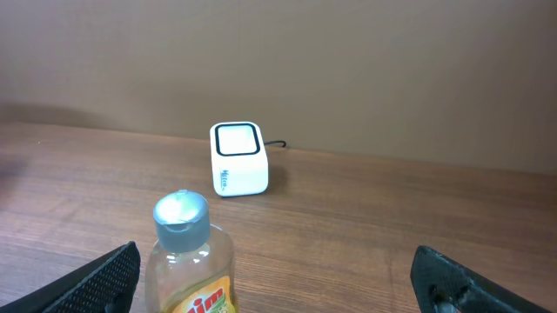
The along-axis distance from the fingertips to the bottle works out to 0.054 m.
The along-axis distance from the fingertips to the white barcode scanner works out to 0.350 m.
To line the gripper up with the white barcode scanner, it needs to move 0.063 m left.
